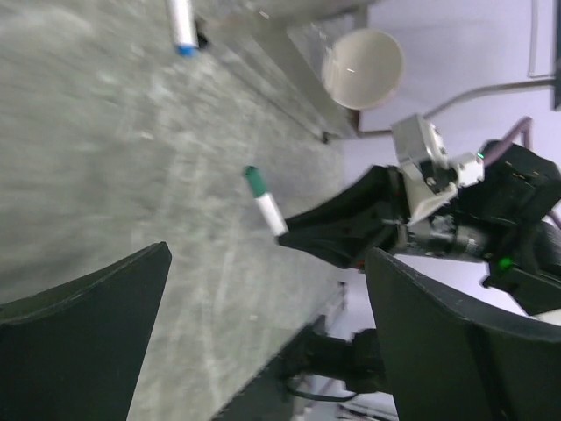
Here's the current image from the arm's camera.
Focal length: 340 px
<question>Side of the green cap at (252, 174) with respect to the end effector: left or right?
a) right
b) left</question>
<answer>b) left</answer>
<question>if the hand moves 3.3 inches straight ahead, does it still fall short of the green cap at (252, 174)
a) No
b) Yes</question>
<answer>b) Yes</answer>
